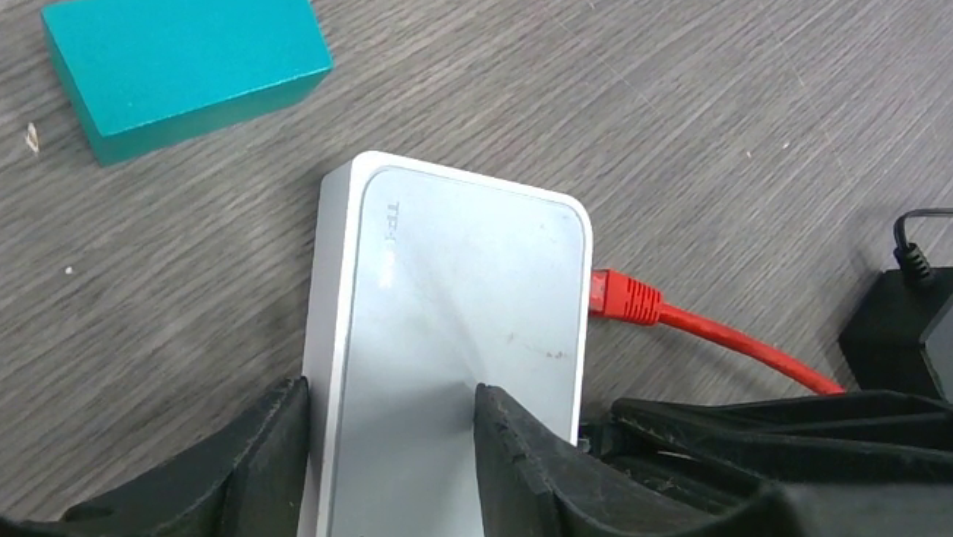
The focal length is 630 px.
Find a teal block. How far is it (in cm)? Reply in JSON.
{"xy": [192, 51], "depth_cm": 12.2}
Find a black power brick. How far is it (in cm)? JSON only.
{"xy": [923, 329], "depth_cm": 22.6}
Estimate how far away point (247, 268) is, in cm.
15.0
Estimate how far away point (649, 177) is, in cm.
20.5
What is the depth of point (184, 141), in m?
0.144
